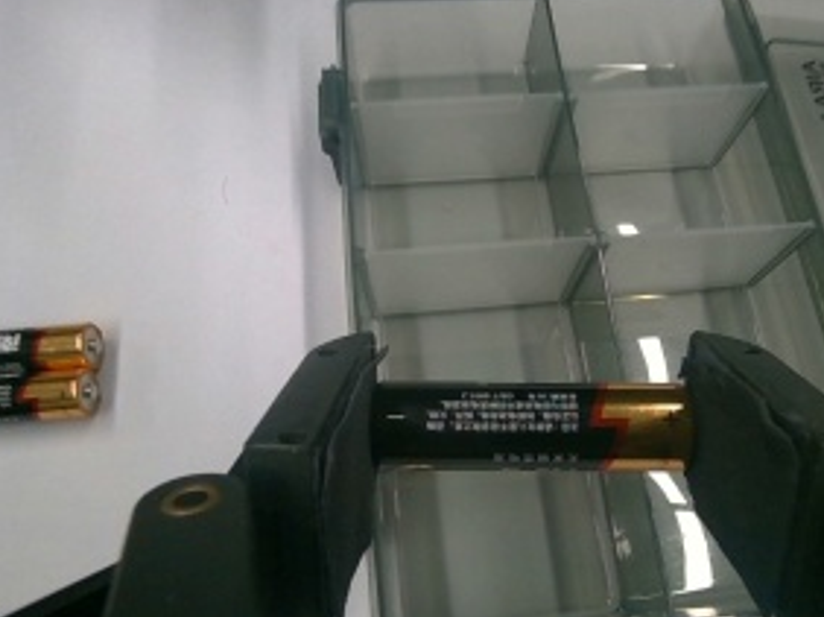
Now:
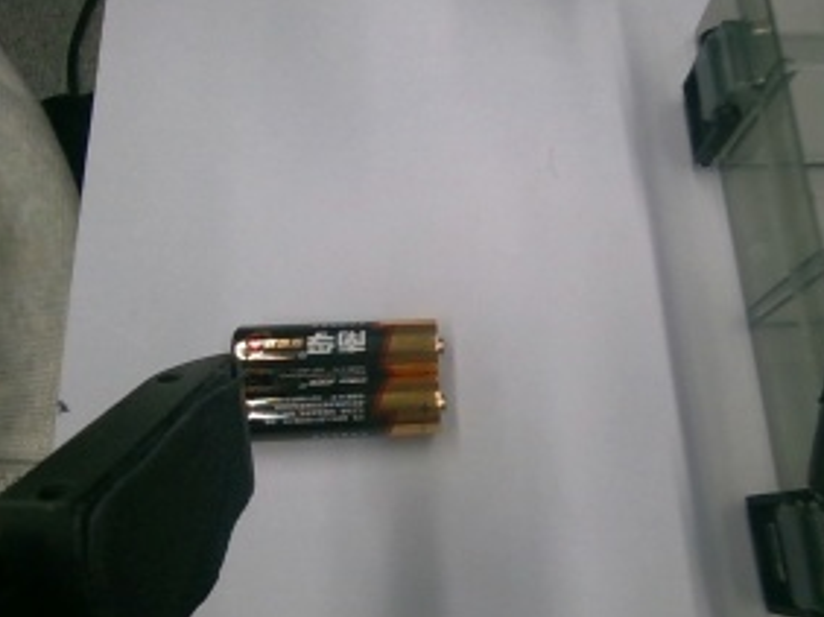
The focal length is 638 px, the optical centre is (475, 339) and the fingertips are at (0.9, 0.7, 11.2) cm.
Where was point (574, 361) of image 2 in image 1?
[222, 352]
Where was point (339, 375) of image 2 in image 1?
out of view
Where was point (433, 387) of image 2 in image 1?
[74, 378]
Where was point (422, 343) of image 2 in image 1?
[70, 343]
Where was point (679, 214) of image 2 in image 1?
[326, 229]
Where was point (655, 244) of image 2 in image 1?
[303, 254]
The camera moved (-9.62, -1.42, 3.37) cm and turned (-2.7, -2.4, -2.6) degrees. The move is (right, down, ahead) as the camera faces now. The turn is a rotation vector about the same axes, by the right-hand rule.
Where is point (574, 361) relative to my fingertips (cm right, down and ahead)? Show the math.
In image 1: (222, 352)
Lens distortion: small
With the camera's turn undone = (222, 352) rotated by (2.7, 2.4, 2.6) degrees = (253, 311)
Shift in x = 253 - 574 = -321 px
Pixels from centre = 253 - 475 = -222 px
Depth = (focal length * move right - pixels from centre * move ahead) / shift = (638 * (-9.62) - (-222) * 3.37) / (-321) = (-6137.56 - (-748.14)) / (-321) = -5389.42 / (-321) = 16.8 cm
Right of the camera = (x - centre x) * depth / focal length = (574 - 475) * 16.8 / 638 = 2.6 cm
Down from the camera = (y - centre y) * depth / focal length = (361 - 339) * 16.8 / 638 = 0.6 cm
Offset = (right, down, depth) - fingertips = (2.6, 0.6, 16.8) - (0.9, 0.7, 11.2) = (1.7, -0.1, 5.6) cm
If I closed now, would that point be between the fingertips? no
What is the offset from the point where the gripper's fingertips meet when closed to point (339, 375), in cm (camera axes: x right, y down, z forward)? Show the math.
In image 1: out of view, so can't triangulate
Depth by eye ≈ 15.0 cm
Right of the camera = (x - centre x) * depth / focal length = (339 - 475) * 15.0 / 638 = -3.2 cm
Down from the camera = (y - centre y) * depth / focal length = (375 - 339) * 15.0 / 638 = 0.8 cm
Offset = (right, down, depth) - fingertips = (-3.2, 0.8, 15.0) - (0.9, 0.7, 11.2) = (-4.1, 0.1, 3.8) cm
If I closed now, would that point be between the fingertips? no
